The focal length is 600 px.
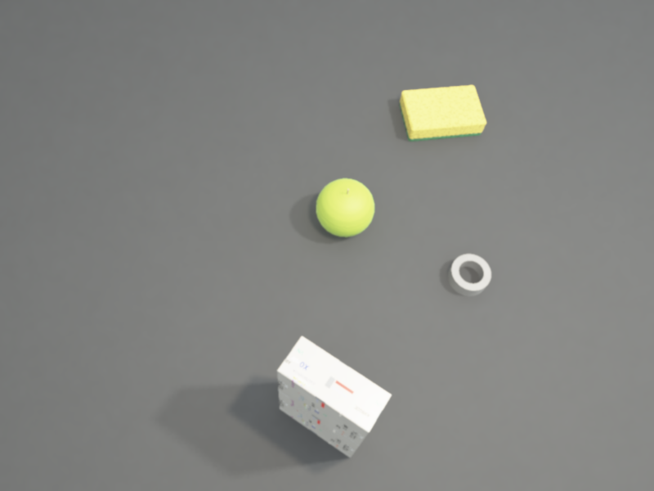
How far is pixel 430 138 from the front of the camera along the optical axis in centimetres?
85.7

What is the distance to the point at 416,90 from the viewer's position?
863 mm

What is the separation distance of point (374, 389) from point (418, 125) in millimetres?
436

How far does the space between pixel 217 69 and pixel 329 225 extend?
331 mm

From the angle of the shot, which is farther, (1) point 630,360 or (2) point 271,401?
(1) point 630,360

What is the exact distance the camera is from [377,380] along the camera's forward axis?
70.0cm

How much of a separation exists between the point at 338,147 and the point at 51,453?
52.0cm

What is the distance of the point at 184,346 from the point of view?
2.312ft

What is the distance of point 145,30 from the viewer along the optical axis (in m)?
0.92

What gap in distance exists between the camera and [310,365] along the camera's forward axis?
0.53 meters

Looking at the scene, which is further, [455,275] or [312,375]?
[455,275]

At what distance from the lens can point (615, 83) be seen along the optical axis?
0.93m

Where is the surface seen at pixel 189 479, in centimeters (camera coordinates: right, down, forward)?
(-14.8, 25.1, 64.0)

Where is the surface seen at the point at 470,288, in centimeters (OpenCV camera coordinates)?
(17.8, 5.3, 73.9)

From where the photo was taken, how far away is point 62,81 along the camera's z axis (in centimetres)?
87.0

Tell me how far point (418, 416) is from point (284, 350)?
0.568ft

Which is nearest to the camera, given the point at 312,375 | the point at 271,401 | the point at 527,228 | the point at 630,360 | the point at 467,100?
the point at 312,375

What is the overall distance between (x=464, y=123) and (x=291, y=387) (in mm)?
477

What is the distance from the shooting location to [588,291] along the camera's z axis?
2.517 feet

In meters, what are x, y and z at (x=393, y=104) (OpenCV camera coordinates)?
(0.099, -0.210, 0.886)

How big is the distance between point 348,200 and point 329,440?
279 millimetres

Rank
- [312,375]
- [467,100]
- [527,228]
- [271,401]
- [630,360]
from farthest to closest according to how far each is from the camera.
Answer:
[467,100], [527,228], [630,360], [271,401], [312,375]

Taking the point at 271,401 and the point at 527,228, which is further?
the point at 527,228
